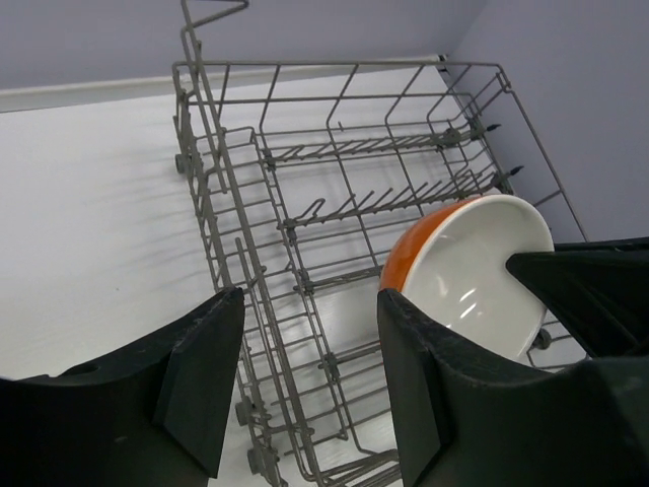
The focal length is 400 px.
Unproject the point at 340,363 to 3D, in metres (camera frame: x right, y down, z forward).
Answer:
(0.017, 0.150, 0.518)

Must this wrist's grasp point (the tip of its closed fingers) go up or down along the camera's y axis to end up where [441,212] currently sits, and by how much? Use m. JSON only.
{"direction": "up", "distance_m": 0.035}

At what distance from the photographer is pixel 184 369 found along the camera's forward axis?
0.086m

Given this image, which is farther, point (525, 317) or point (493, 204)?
point (525, 317)

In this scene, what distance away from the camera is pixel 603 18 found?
60.1 cm

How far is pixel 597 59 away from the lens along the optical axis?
62.1 centimetres

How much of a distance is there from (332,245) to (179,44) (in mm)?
356

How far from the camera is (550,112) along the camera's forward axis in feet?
2.311

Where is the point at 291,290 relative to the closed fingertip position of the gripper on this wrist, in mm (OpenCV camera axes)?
(-42, 39, 378)

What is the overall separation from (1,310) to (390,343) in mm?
478

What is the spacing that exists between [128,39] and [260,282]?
0.418m

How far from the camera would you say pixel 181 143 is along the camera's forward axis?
21.44 inches

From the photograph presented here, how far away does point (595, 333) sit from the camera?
0.217 meters

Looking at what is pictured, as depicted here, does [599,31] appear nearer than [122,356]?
No

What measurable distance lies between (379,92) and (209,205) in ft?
1.574

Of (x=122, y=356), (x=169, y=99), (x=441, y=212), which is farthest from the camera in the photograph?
(x=169, y=99)

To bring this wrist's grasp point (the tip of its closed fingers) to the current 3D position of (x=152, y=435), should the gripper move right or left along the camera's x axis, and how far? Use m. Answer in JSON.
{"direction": "left", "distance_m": 0.026}

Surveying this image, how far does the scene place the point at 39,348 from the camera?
421 mm

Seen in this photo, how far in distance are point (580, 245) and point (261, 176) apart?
1.422 feet

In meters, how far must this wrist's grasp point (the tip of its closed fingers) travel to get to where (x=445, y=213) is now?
0.094

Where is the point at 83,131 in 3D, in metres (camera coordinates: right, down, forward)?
(-0.322, -0.156, 0.519)

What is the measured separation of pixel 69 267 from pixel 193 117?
0.266 m

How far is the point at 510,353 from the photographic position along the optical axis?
0.241m

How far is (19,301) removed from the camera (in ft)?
1.410

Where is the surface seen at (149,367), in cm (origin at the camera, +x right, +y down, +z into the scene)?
(-3.3, 2.2, 7.3)

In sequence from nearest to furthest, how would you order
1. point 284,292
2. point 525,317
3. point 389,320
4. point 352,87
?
point 389,320 < point 525,317 < point 284,292 < point 352,87

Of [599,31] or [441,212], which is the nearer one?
[441,212]
